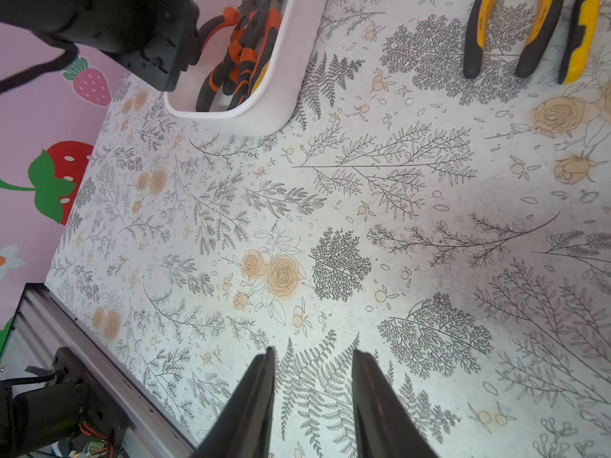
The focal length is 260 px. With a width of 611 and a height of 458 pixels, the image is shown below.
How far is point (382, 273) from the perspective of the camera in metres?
0.219

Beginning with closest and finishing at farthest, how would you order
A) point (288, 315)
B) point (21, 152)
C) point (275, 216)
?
point (288, 315), point (275, 216), point (21, 152)

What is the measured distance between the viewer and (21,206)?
50.4 cm

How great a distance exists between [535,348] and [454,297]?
52 millimetres

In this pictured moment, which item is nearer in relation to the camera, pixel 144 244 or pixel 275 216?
pixel 275 216

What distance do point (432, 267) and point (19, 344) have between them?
730mm

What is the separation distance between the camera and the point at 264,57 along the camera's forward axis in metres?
0.311

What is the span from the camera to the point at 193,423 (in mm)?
281

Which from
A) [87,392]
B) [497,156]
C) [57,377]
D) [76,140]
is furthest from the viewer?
[76,140]

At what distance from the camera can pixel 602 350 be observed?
0.152 m

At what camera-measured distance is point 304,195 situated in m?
0.270

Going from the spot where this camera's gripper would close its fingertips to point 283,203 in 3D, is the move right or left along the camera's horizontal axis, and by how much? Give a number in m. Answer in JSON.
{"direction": "left", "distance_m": 0.026}

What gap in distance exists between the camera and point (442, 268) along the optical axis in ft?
0.652

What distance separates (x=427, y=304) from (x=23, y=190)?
0.716 metres

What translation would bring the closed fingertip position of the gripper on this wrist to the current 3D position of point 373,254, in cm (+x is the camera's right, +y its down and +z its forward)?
(5.8, -2.8, 12.9)

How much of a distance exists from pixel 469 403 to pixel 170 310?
0.322 m

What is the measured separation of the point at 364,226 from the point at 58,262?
595 millimetres

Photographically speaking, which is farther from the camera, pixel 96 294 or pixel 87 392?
pixel 96 294

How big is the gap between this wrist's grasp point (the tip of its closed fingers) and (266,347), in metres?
0.177

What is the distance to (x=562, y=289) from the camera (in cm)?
16.5

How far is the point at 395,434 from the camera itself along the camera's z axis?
0.200 ft

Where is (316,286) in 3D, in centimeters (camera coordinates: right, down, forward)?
(1.1, 5.1, 24.5)

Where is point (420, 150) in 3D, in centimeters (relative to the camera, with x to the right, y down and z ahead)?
(10.1, -6.4, 22.3)

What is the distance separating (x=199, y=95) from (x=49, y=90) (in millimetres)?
402

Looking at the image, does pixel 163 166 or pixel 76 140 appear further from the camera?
pixel 76 140

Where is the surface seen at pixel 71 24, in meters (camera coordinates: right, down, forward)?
(-0.145, -0.118, 0.159)

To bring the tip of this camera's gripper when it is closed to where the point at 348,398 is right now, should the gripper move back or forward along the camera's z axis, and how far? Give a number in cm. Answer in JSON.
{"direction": "forward", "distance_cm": 11.7}
